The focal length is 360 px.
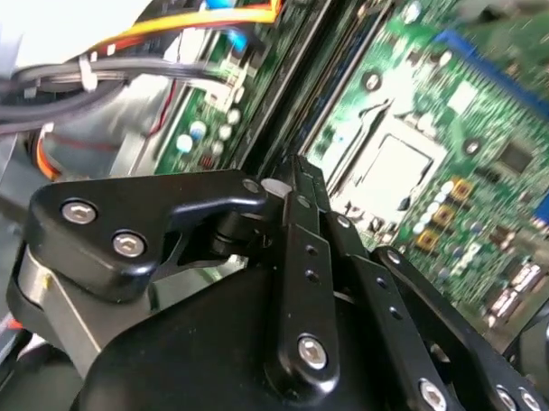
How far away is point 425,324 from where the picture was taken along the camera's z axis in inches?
4.16

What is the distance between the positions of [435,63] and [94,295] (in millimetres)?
196

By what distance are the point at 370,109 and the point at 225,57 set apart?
0.08 metres

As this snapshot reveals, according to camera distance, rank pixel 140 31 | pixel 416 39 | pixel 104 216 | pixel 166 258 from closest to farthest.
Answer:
pixel 104 216 → pixel 166 258 → pixel 140 31 → pixel 416 39

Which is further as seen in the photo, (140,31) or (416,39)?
(416,39)

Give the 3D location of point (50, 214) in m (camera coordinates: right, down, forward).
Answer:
(-0.044, 0.002, 0.069)

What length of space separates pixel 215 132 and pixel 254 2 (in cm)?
6.7

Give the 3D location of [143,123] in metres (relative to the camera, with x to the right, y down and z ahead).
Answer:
(-0.073, -0.045, 0.197)

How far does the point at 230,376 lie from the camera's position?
6.2 cm

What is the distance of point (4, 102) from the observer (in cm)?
11.7

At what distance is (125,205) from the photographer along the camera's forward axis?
3.22 inches

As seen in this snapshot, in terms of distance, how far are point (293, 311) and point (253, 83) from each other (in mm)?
141

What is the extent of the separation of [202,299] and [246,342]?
0.042 feet

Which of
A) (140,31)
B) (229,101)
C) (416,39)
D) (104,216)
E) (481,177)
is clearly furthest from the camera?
(481,177)

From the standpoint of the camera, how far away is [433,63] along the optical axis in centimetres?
19.1

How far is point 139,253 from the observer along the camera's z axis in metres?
0.07

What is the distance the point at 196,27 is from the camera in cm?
12.8

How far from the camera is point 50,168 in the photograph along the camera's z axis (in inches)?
6.39

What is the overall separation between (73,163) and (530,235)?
0.28m

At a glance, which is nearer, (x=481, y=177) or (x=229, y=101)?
(x=229, y=101)

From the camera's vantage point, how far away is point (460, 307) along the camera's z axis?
24.7cm

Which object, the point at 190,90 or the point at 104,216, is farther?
the point at 190,90

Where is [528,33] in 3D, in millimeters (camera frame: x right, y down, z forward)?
(102, -69, 141)
